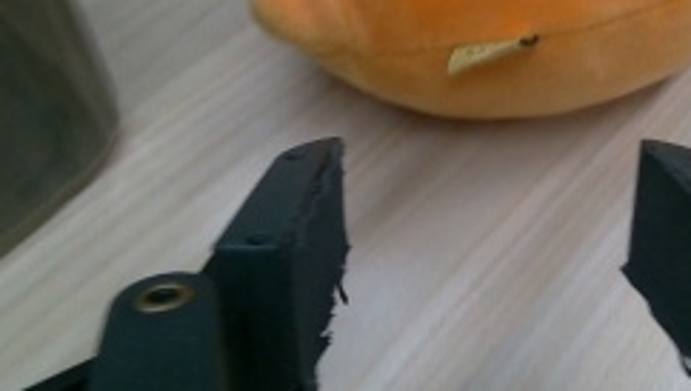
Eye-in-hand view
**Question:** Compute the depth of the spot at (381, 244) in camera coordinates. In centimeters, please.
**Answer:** 16.3cm

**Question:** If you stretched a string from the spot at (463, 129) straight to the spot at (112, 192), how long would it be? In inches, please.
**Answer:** 3.9in

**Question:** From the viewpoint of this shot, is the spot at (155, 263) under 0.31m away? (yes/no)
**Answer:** Yes

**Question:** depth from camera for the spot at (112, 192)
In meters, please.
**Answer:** 0.180m

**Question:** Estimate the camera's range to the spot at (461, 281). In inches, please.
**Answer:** 6.1in

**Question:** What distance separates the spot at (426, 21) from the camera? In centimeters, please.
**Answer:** 13.0cm

